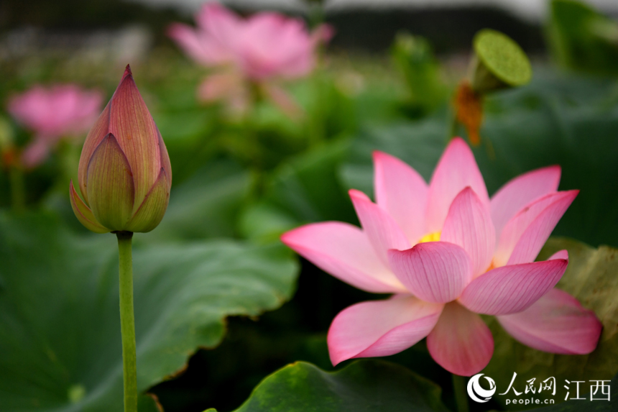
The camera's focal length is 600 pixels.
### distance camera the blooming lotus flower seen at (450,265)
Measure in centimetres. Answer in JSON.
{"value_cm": 39.3}

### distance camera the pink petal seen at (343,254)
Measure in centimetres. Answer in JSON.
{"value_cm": 46.6}

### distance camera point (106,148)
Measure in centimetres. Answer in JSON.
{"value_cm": 36.1}

